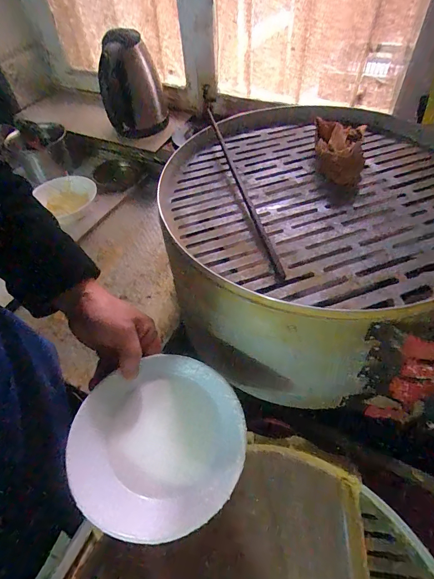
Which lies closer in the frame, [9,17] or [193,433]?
[193,433]

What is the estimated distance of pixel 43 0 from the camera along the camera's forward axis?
3.349 feet

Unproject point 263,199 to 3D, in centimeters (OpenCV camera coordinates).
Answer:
(6.8, -13.2, 49.4)

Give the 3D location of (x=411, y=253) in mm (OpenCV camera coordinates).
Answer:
(241, -45, 421)

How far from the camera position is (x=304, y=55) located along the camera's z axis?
31.78 inches

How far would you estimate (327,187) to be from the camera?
51.0 centimetres

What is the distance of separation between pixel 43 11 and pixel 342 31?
0.922m

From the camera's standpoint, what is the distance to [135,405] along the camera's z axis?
1.341ft

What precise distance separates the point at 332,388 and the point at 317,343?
118mm

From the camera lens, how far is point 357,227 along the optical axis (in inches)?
17.94

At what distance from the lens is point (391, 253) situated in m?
0.423

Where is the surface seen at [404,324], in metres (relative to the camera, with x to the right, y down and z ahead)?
(0.189, 0.035, 0.346)

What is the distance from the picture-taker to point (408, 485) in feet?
1.823

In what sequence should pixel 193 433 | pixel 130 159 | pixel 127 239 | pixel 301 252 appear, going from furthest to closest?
pixel 130 159 → pixel 127 239 → pixel 301 252 → pixel 193 433

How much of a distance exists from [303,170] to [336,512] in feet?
1.632

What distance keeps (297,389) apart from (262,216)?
0.247 metres

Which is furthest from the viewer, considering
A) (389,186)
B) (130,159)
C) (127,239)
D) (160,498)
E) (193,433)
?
(130,159)

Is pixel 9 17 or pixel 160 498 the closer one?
pixel 160 498

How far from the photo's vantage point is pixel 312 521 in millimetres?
474

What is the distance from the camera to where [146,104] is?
914mm

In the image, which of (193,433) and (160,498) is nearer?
(160,498)

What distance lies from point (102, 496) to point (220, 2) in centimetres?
101.1

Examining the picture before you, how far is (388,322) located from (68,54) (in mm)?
1304
